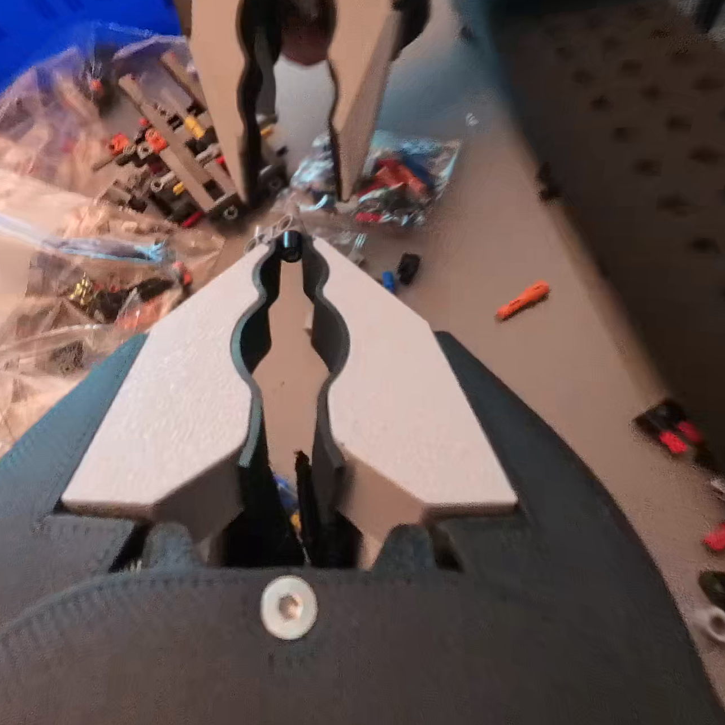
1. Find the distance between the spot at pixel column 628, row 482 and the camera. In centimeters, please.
19.2 cm.
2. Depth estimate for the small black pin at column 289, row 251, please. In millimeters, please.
132 mm.
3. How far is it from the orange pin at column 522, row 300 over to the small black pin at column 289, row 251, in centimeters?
12.3 cm.
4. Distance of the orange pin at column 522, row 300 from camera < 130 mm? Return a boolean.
False
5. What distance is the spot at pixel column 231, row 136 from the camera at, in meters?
0.150 m.
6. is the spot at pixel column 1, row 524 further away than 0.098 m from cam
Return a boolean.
False
